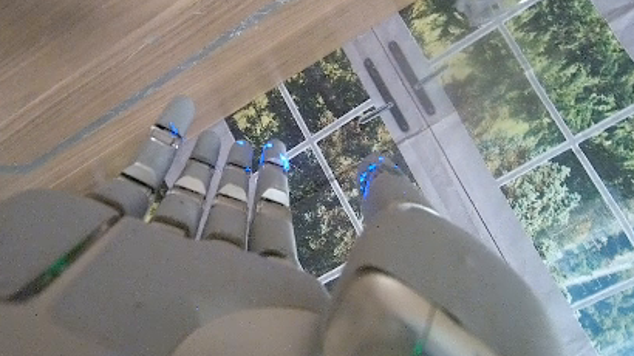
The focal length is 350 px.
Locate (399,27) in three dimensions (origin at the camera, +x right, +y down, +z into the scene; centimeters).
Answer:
(12.4, -21.5, 53.7)

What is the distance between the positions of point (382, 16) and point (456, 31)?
0.113 m

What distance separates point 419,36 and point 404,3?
5.1cm

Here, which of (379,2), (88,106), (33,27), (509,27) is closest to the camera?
(33,27)

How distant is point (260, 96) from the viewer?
1.837 feet

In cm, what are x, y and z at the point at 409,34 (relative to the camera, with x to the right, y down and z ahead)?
(13.7, -20.3, 53.6)

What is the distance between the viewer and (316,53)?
0.509 metres

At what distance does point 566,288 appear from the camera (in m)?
0.539

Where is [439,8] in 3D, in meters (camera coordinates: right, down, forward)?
(0.181, -0.236, 0.531)

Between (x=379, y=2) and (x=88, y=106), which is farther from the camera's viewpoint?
(x=379, y=2)

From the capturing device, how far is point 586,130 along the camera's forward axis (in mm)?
523

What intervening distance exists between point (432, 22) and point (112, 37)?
45.8 cm

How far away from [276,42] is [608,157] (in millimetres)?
479

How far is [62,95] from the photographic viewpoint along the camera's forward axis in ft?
0.823

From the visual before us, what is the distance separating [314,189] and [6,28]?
0.438 m

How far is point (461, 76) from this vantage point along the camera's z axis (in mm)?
534

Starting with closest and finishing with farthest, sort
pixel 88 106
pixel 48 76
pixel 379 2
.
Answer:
pixel 48 76
pixel 88 106
pixel 379 2

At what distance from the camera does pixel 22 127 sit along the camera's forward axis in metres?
0.257

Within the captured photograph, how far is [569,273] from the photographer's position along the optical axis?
0.537 m

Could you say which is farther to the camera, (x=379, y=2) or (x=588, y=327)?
(x=588, y=327)

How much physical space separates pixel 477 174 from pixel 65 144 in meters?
0.536

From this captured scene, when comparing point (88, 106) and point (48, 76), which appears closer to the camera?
point (48, 76)

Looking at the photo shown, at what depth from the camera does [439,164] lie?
54.5 cm
